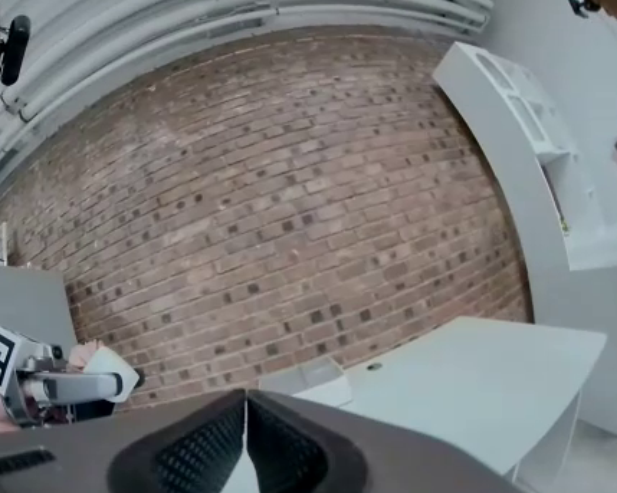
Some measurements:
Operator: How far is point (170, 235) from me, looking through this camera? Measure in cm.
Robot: 73.3 centimeters
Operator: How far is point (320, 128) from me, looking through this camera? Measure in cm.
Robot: 93.2 centimeters
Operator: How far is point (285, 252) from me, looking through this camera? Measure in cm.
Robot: 79.4 centimeters
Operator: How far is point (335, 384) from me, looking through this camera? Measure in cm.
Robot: 52.6 centimeters
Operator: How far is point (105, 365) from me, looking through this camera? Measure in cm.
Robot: 13.0 centimeters
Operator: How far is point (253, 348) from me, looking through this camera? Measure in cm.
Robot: 70.6 centimeters
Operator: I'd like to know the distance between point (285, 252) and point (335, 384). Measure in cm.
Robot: 47.1 centimeters
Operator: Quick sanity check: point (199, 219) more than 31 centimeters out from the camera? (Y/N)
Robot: Y
